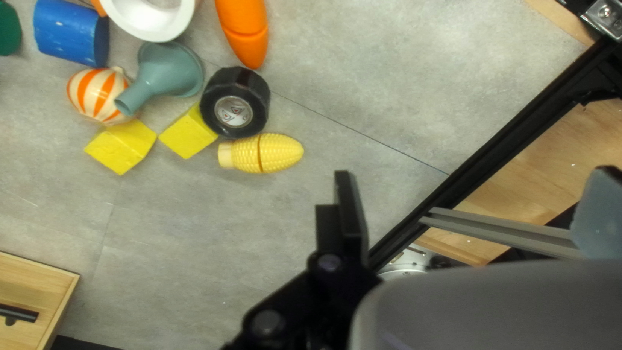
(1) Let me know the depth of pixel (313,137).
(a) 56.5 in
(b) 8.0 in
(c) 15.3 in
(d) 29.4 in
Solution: (c)
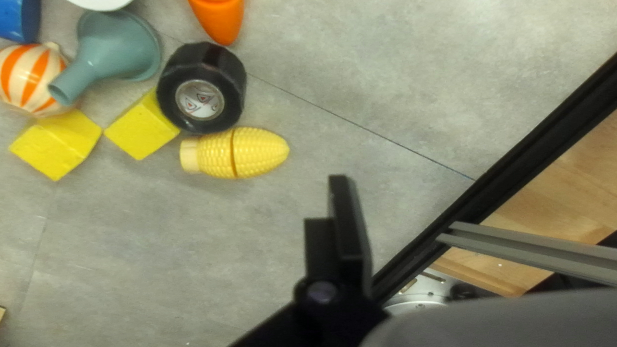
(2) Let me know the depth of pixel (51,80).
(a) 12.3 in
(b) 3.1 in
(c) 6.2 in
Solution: (a)
